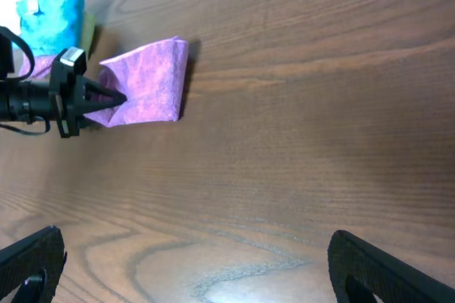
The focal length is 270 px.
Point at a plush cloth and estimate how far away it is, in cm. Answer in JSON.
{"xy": [50, 17], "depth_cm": 53.2}
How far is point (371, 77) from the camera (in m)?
0.250
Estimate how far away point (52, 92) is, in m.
0.339
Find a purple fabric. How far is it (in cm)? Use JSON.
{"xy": [144, 72], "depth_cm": 38.1}
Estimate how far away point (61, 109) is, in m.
0.363
